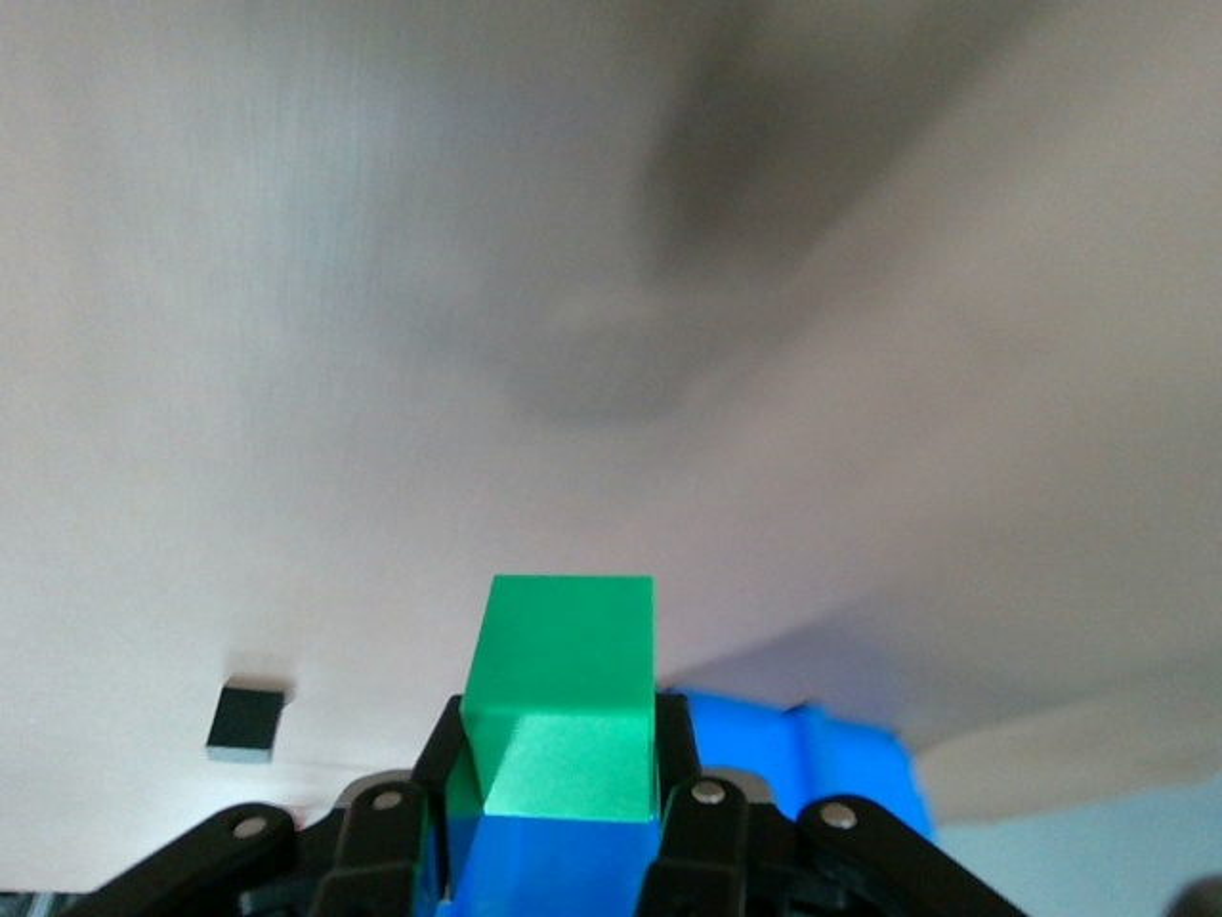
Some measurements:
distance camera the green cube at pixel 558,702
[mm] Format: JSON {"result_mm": 136}
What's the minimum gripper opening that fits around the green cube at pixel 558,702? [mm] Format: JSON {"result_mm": 35}
